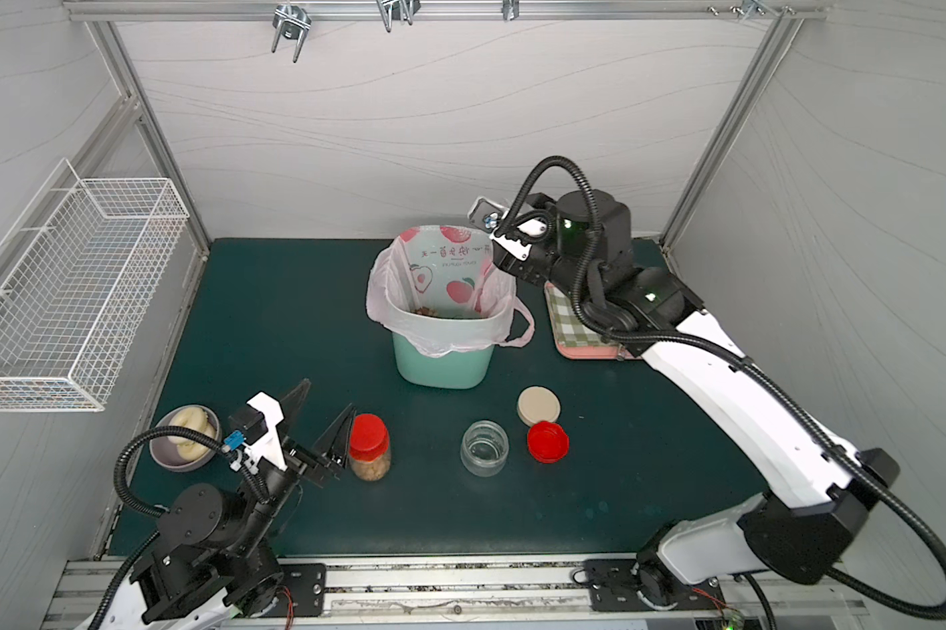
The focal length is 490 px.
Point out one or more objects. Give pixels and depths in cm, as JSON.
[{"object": "beige jar lid", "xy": [537, 403], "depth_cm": 94.2}, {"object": "glass peanut jar", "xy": [485, 445], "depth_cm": 90.4}, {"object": "red lid peanut jar", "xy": [368, 447], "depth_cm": 77.0}, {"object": "white wire basket", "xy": [63, 311], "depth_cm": 70.2}, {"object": "aluminium crossbar", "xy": [704, 6], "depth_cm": 81.3}, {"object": "mint green trash bin", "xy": [468, 368], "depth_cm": 93.3}]
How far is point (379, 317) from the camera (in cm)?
85.9
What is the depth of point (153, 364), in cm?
104.6
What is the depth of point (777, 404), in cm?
43.7
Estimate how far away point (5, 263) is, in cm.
65.1
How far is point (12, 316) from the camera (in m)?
0.64
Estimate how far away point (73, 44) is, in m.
0.79
